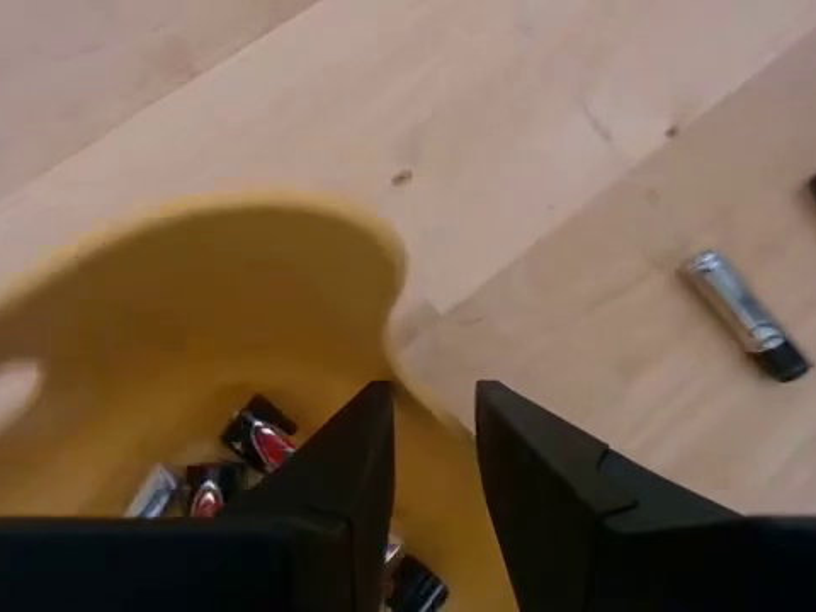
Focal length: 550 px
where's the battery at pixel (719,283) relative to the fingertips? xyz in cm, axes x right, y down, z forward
[8.8, -2.8, 4.9]

